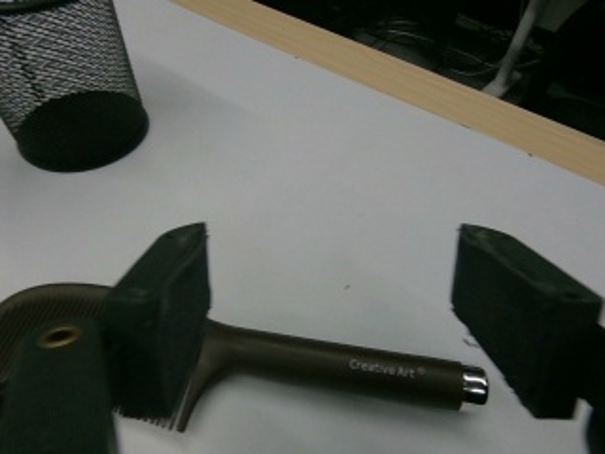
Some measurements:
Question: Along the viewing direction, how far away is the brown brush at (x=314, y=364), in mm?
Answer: 164mm.

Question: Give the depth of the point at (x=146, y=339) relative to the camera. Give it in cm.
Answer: 6.5cm.

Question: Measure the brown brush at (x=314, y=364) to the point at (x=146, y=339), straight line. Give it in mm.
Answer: 110mm.

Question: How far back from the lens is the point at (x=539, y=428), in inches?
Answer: 6.6in.

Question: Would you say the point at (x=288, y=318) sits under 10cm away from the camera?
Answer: No.

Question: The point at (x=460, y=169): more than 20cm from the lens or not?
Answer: Yes.

